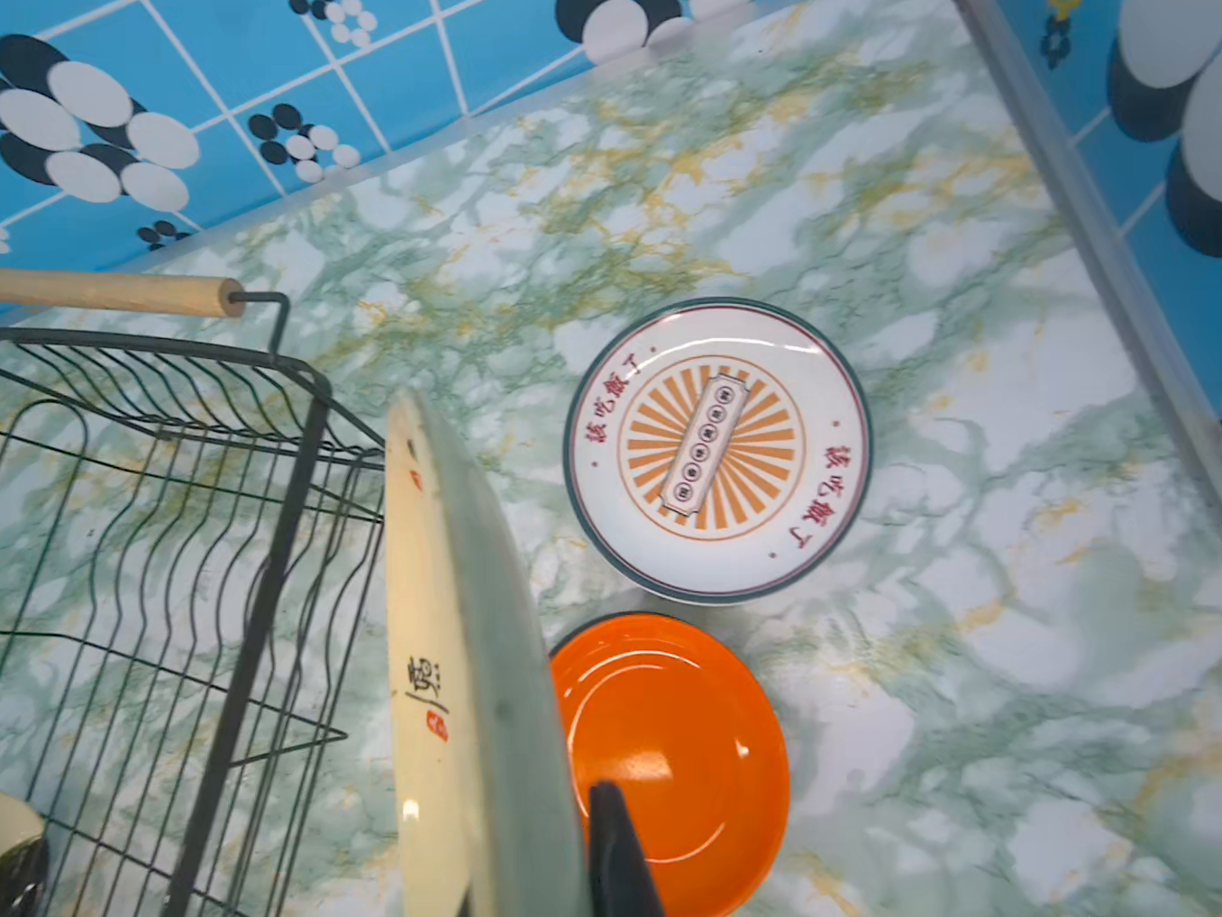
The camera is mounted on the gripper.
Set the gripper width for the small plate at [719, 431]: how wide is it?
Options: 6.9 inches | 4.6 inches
6.9 inches
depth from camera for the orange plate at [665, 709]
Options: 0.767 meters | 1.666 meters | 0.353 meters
0.353 meters
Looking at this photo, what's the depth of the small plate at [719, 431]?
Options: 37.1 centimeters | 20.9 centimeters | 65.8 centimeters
37.1 centimeters
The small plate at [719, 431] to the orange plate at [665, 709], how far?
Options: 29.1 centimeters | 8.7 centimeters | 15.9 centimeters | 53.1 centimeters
15.9 centimeters
